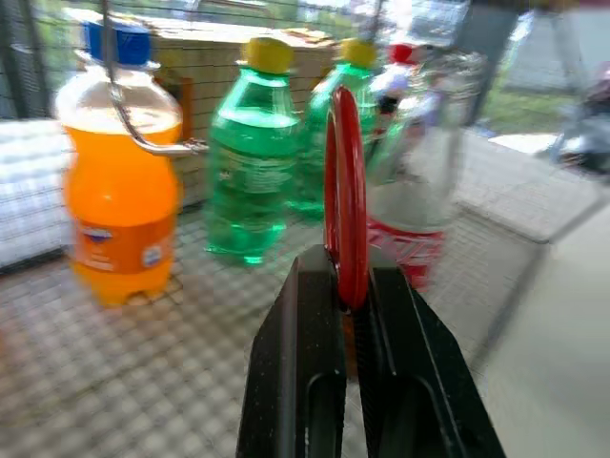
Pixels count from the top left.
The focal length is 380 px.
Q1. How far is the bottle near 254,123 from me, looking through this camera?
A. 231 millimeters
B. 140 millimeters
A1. A.

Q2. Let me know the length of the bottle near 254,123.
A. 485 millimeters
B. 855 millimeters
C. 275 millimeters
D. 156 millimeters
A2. D.

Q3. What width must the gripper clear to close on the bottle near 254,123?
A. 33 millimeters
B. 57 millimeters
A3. B.

